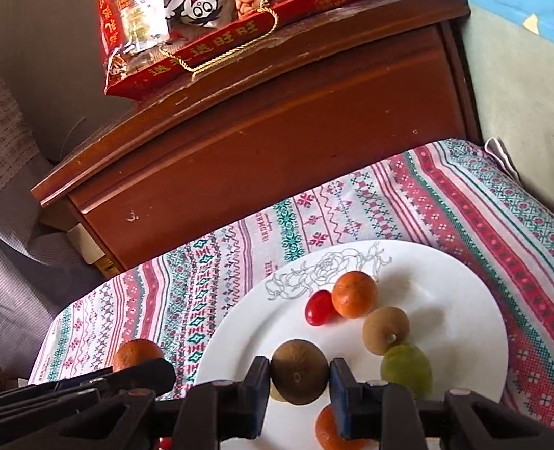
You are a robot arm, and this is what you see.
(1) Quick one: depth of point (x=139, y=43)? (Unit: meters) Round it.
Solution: 0.49 meters
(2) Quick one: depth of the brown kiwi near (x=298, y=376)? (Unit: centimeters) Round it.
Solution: 13 centimeters
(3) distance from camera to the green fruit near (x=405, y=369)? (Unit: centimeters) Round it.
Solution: 17 centimeters
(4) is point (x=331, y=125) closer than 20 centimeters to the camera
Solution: Nope
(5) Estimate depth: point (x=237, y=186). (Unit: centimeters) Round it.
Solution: 39 centimeters
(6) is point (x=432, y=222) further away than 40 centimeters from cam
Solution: Nope
